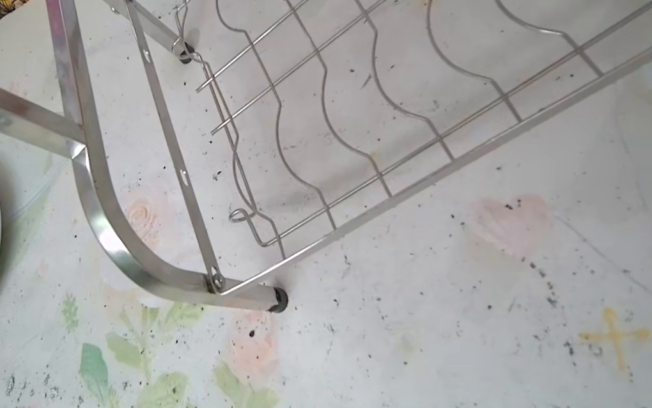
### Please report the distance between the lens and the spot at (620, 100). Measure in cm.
around 26.1 centimeters

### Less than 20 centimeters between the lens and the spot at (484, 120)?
no

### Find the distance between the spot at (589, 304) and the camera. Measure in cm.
around 24.6 centimeters

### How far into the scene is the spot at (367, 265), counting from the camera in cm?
around 28.5 centimeters

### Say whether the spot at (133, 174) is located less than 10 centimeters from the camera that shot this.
no

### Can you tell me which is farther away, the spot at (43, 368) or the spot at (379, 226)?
the spot at (43, 368)

